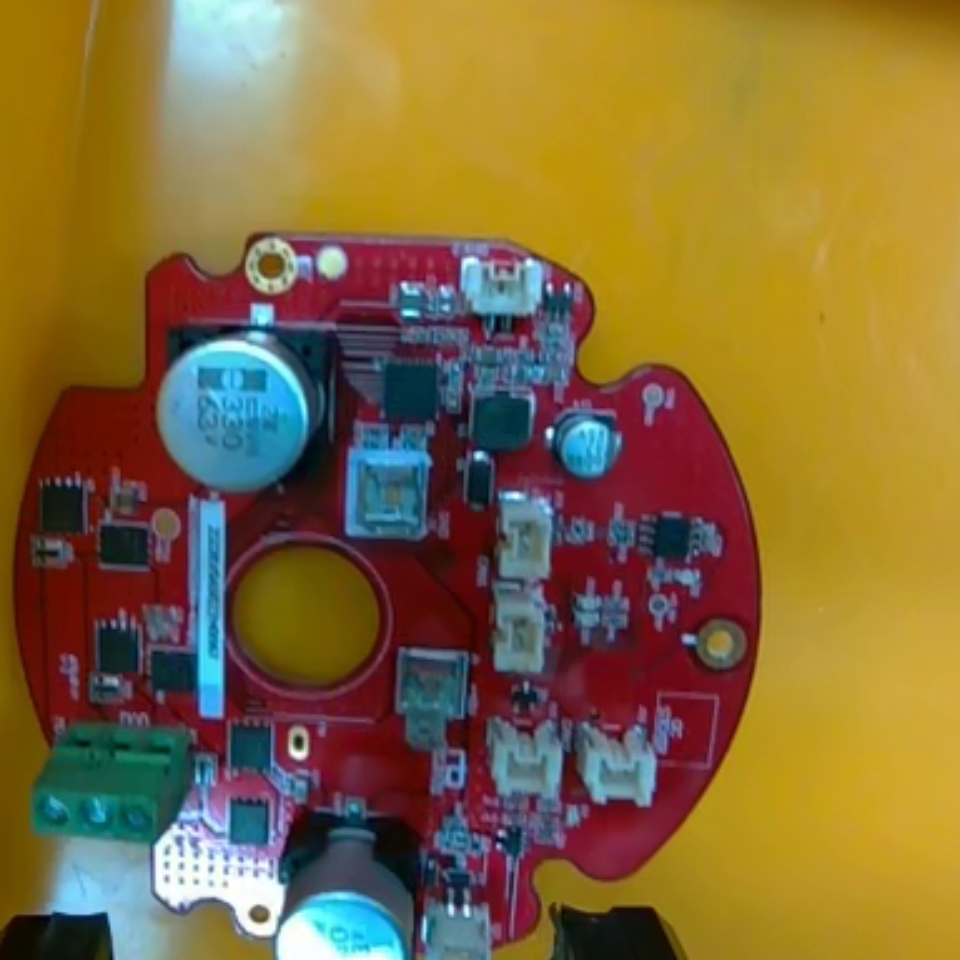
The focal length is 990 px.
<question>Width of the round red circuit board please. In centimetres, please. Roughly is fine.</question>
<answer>About 9cm.</answer>
